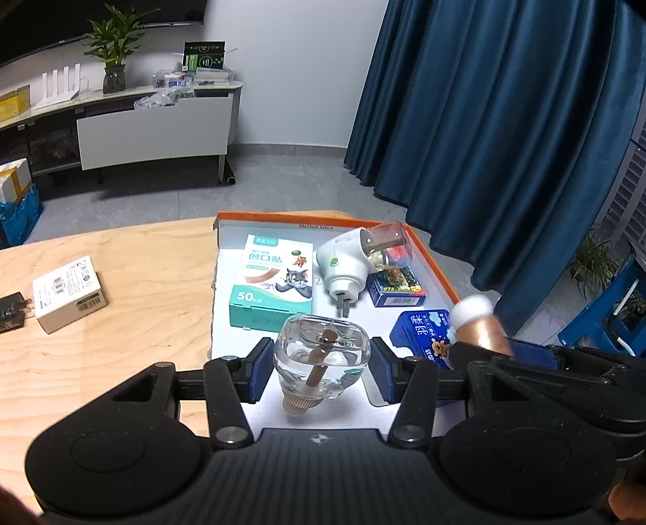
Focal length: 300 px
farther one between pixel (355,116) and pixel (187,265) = pixel (355,116)
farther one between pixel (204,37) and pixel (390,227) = pixel (204,37)
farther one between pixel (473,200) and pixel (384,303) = pixel (473,200)
